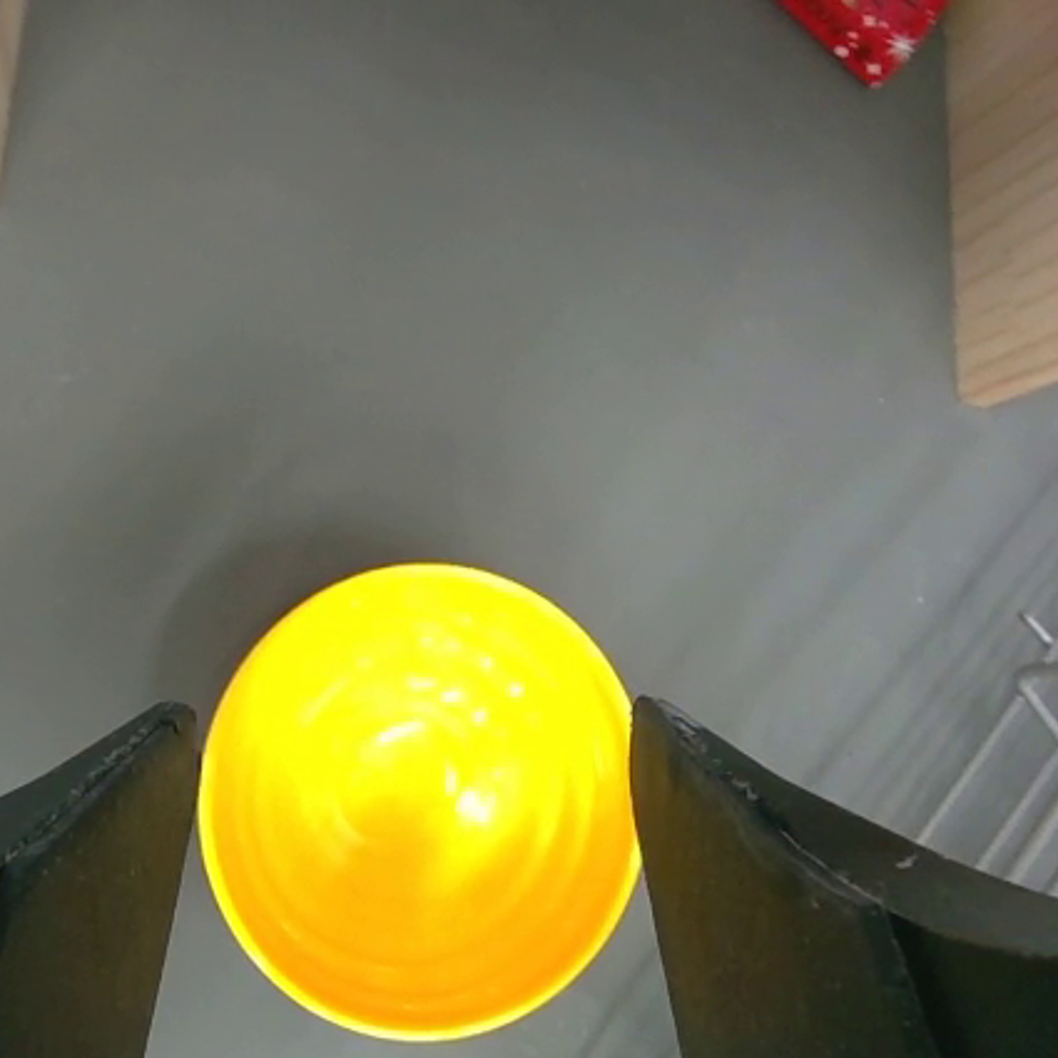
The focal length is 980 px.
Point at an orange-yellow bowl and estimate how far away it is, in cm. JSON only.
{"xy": [416, 822], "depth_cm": 29.3}
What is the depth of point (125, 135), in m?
0.315
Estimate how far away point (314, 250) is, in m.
0.327
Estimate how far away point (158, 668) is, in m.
0.294
